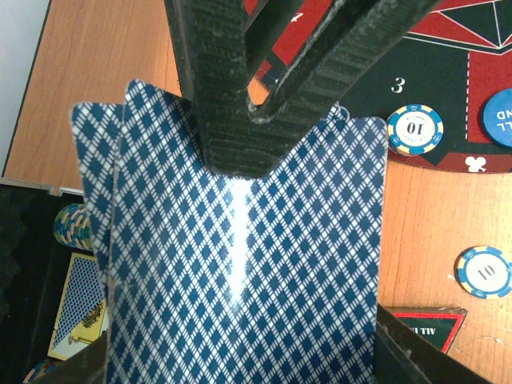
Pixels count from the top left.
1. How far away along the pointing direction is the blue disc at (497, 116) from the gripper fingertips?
17.9 centimetres
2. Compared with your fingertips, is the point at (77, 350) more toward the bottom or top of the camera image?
Bottom
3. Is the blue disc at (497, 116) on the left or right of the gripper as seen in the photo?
Right
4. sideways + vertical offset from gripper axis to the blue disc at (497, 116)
19.0 centimetres right; 2.4 centimetres up
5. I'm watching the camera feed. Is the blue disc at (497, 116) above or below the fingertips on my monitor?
Above
